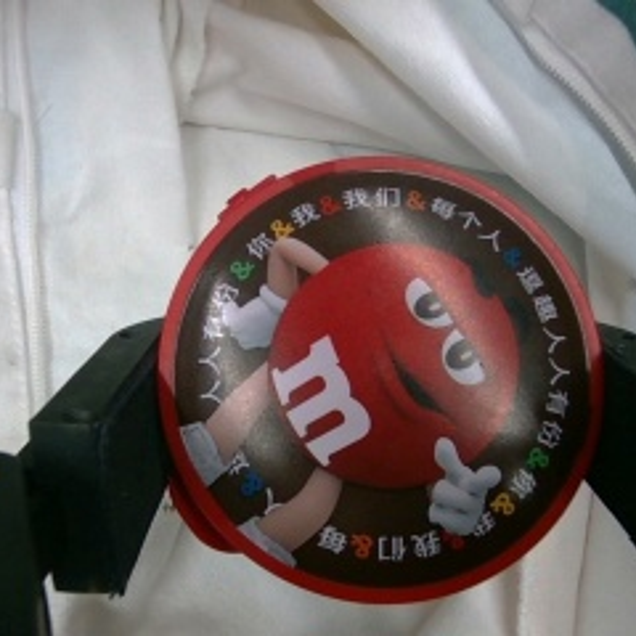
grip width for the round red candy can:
62 mm.
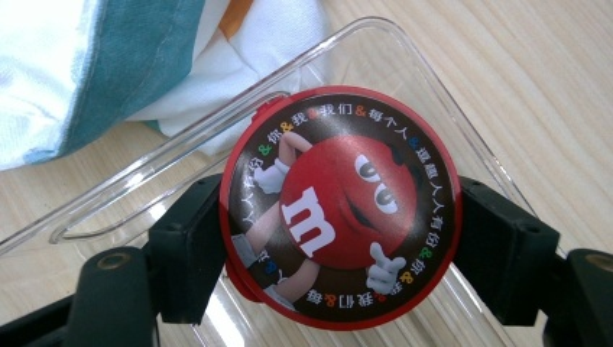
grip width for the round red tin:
59 mm.
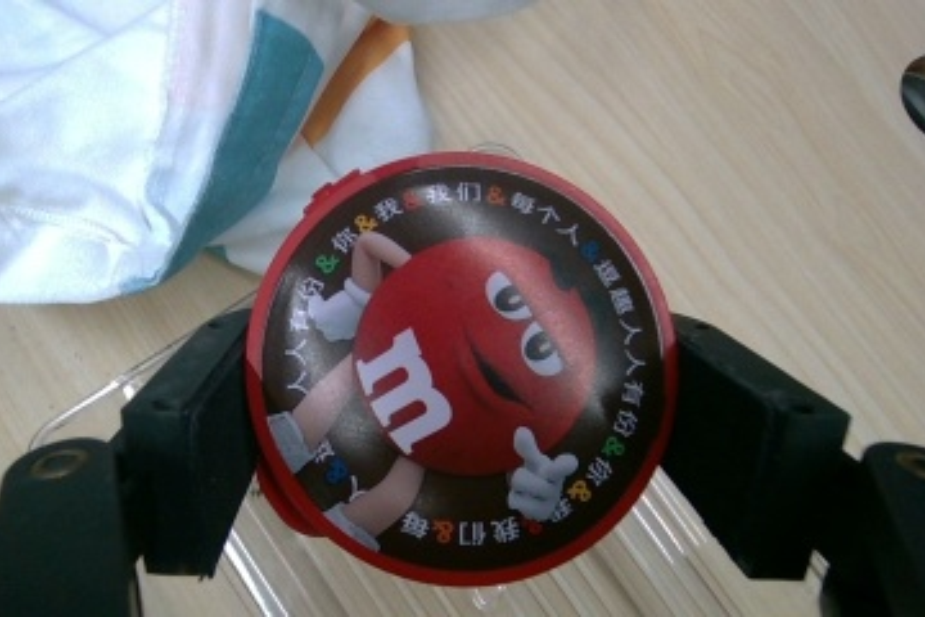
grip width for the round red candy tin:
61 mm.
